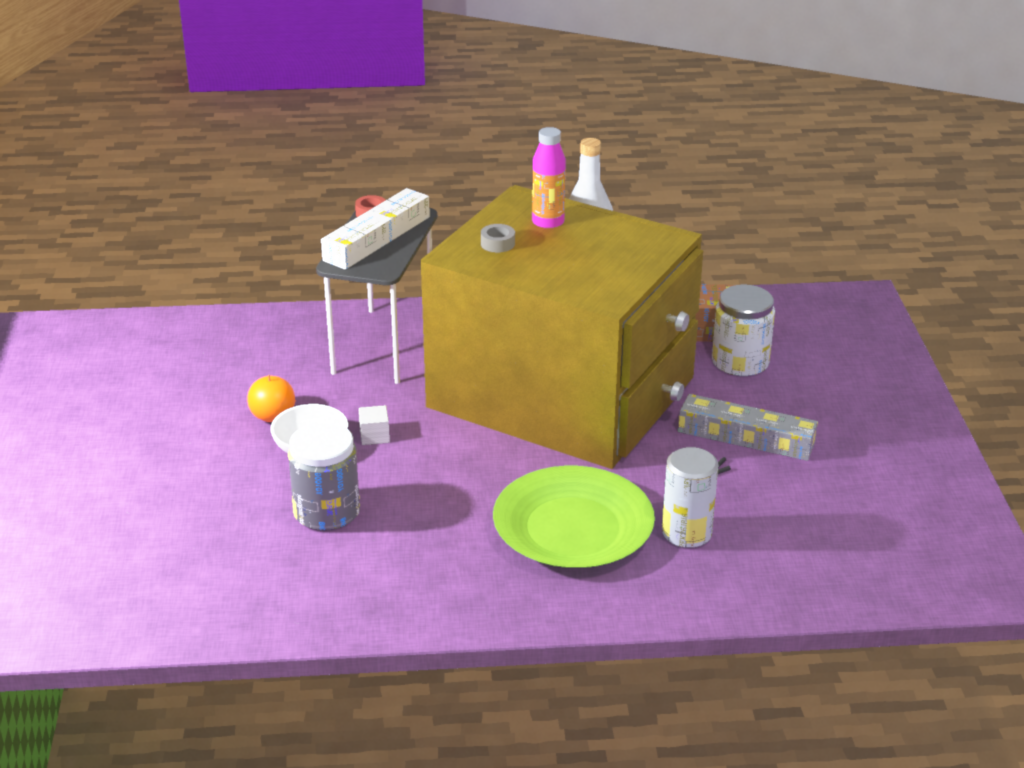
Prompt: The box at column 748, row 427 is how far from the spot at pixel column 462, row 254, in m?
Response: 0.47 metres

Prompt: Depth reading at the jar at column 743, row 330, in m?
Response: 2.43 metres

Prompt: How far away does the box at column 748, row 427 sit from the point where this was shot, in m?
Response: 2.31 metres

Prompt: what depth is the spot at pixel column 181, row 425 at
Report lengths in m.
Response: 2.37 metres

